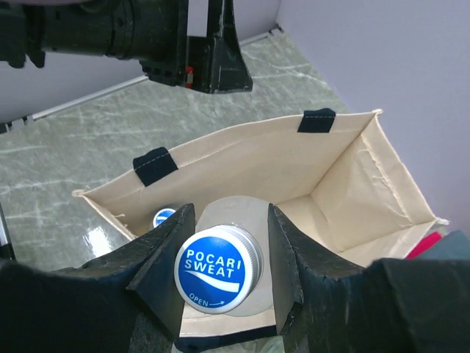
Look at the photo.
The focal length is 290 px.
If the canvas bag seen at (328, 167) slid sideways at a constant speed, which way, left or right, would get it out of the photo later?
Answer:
left
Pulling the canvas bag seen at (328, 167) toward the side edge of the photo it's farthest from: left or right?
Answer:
left
